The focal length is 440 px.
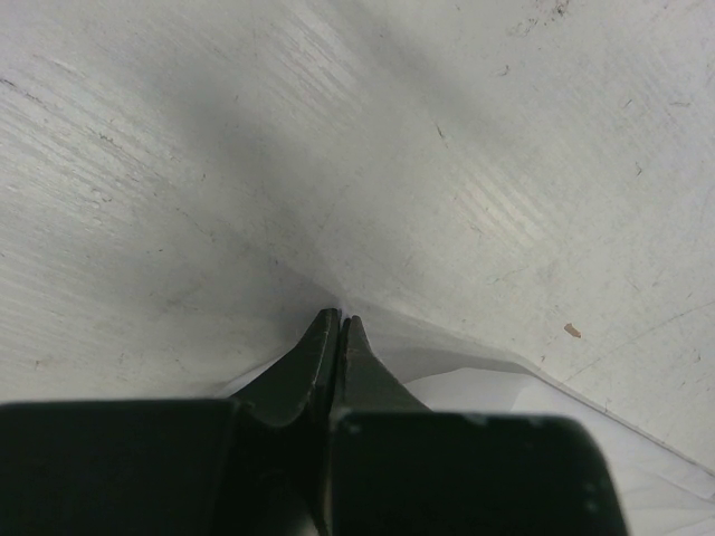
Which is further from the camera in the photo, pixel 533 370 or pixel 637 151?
pixel 533 370

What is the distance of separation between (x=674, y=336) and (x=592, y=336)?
0.050m

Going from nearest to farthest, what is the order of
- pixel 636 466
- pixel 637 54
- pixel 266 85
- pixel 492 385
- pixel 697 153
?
pixel 266 85 → pixel 637 54 → pixel 697 153 → pixel 492 385 → pixel 636 466

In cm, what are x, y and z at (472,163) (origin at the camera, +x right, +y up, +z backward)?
(3.7, 3.4, -13.7)

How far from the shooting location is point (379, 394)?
0.264ft

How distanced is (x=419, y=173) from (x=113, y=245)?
91mm

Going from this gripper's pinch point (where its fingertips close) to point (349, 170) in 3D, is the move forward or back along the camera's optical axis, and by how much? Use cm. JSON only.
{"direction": "back", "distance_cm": 2.1}

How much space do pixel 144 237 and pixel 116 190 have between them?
15mm

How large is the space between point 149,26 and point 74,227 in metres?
0.055

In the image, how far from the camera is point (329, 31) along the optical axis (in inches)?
4.31

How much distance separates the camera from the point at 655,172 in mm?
157

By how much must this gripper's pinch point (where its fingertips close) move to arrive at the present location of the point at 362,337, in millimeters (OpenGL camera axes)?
(7, 0, 31)

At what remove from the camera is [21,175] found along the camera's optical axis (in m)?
0.108

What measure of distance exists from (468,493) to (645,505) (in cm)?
34.9

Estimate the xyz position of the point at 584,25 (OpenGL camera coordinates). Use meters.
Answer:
(0.066, 0.071, -0.125)

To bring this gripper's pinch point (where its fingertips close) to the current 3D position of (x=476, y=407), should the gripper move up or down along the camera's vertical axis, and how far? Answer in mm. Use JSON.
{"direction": "down", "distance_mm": 42}

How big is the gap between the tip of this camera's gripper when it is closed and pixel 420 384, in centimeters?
5.2

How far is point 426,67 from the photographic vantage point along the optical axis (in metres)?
0.120

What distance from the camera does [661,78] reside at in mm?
139

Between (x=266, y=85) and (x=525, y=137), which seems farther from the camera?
(x=525, y=137)

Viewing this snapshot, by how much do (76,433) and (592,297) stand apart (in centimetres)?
19.0

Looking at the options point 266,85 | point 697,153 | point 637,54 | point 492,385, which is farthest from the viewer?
point 492,385

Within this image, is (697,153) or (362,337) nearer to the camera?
(362,337)

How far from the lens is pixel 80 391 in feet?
0.461

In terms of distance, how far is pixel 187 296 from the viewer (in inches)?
5.29

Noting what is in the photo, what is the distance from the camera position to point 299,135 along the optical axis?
12.0 centimetres

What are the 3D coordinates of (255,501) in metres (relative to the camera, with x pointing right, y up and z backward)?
(-0.010, -0.023, -0.045)
